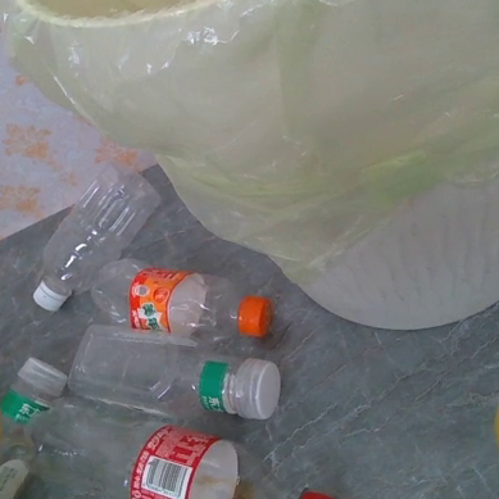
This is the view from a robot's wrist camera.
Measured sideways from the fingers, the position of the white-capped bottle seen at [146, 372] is 7.5 cm left.
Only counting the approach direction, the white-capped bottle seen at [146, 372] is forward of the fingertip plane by 22.1 cm.
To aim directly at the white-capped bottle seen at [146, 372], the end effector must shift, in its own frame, down.
